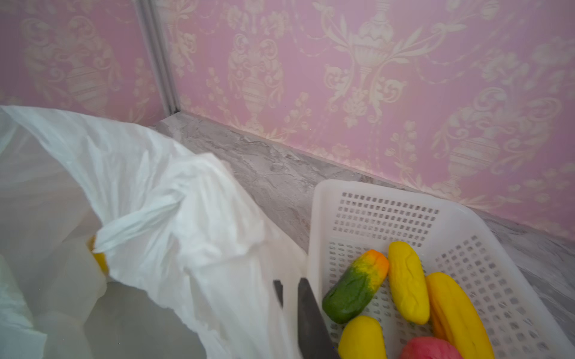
Input: If the image gets a direction arrow showing which way the yellow fruit seen at x=362, y=344 must move to reach the gripper, does it point right or left?
Output: Left
Input: If someone said the camera shows the yellow fruit seen at x=362, y=344 on the gripper's right, would you disagree or agree?
Output: Agree
